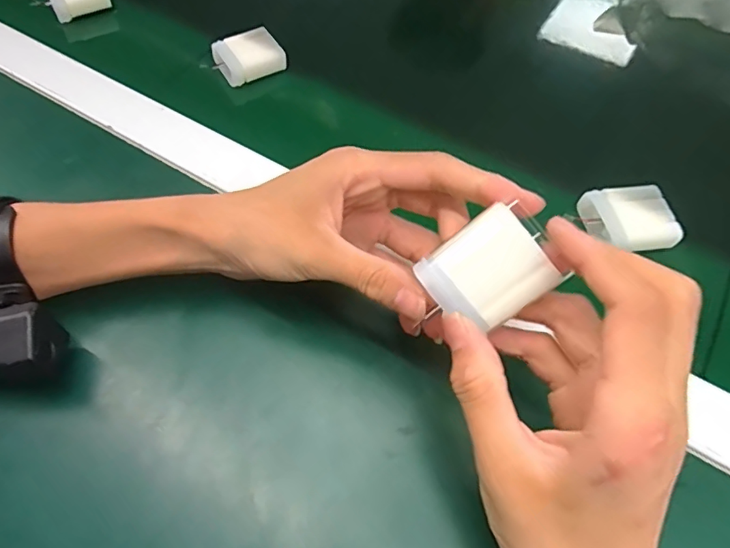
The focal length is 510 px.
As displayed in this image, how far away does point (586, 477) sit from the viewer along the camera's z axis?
0.589ft

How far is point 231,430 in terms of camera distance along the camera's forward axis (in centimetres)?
26.6

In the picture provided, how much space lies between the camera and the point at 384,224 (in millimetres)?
273

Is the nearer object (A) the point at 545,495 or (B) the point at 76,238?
(A) the point at 545,495

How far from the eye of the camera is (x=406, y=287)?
9.24 inches

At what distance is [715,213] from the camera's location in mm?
1249

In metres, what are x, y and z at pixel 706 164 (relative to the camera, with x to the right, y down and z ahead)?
(0.793, -0.260, 1.263)

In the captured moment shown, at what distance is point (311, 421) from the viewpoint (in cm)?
27.1

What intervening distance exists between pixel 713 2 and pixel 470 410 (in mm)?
477

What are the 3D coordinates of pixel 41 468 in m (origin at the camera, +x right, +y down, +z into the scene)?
(-0.160, 0.096, 0.242)

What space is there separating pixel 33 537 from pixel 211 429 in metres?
0.090

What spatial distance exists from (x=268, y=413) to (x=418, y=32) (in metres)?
0.919

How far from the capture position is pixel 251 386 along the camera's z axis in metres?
0.278

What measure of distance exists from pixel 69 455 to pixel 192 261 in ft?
0.376

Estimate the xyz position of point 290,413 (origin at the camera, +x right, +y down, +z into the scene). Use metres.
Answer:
(-0.041, 0.074, 0.273)

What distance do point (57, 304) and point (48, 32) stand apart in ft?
0.996

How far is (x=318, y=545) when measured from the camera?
24.3cm

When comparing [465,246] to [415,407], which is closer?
[465,246]

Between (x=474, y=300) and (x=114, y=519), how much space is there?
0.645ft

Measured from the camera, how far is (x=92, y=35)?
0.443 meters

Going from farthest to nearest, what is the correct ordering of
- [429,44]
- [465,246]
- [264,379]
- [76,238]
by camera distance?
1. [429,44]
2. [264,379]
3. [76,238]
4. [465,246]

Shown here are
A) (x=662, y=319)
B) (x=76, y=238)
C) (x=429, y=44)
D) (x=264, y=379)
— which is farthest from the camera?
(x=429, y=44)

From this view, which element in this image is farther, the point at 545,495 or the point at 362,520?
the point at 362,520
